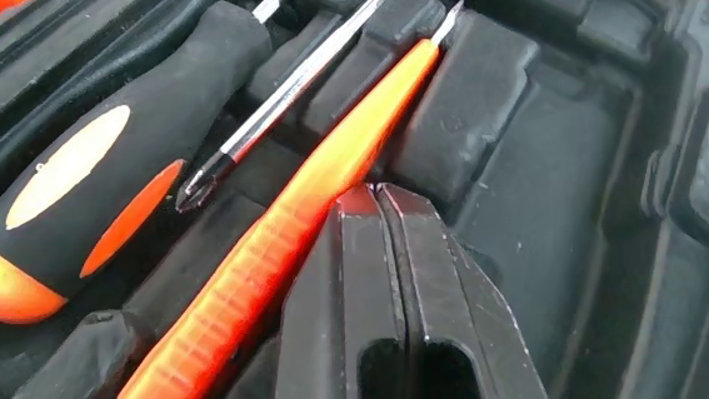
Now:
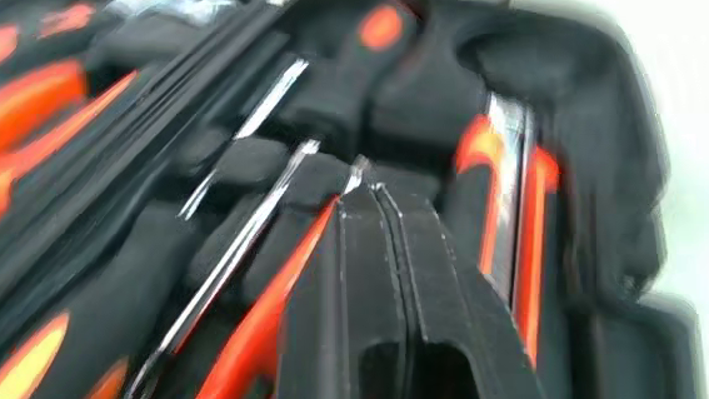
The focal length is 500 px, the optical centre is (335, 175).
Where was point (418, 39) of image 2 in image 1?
out of view
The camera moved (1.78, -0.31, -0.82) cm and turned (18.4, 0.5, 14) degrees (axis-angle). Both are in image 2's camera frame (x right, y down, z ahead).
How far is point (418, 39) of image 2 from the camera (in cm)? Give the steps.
Same point in image 1: out of view, so can't triangulate
Depth by eye: about 20.0 cm
